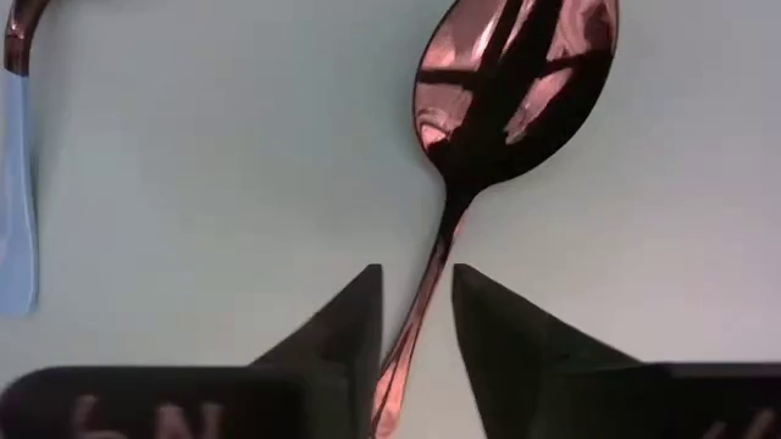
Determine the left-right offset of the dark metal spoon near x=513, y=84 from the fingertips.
right: 16 millimeters
